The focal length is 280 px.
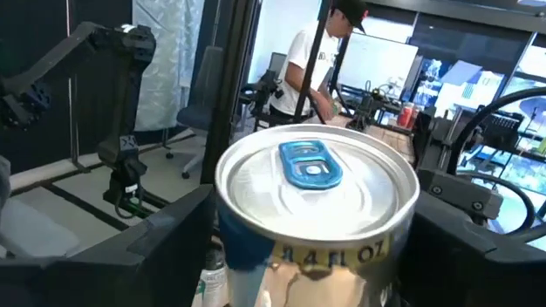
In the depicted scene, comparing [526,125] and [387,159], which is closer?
[387,159]

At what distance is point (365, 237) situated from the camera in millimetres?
65

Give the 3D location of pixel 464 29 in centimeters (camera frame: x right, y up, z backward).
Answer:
(225.1, 145.9, -327.2)

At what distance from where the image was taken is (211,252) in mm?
413

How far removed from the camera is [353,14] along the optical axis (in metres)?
1.67

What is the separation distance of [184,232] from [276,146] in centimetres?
3.8

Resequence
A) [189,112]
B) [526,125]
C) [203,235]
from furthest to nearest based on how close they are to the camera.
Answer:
[526,125] > [189,112] > [203,235]

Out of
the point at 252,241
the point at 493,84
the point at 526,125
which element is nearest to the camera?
the point at 252,241

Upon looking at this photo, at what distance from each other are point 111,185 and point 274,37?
2.83 meters

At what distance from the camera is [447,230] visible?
6.9 cm

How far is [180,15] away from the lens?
2546 mm

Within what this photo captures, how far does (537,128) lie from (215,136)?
377.7 centimetres

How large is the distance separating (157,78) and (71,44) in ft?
7.12

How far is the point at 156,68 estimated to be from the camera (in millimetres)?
2526

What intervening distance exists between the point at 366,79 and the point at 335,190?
3601 mm

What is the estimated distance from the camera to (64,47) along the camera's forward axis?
0.56 meters

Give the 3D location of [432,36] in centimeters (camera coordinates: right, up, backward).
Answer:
(192.8, 142.0, -338.0)

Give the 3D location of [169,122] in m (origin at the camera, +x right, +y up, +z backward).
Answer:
(-1.050, 0.315, -2.879)

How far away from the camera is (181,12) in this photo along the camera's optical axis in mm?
2545

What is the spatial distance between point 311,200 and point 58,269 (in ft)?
0.18

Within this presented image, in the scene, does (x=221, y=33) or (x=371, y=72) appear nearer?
(x=221, y=33)

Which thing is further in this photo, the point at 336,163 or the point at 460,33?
the point at 460,33

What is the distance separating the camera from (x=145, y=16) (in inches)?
87.64
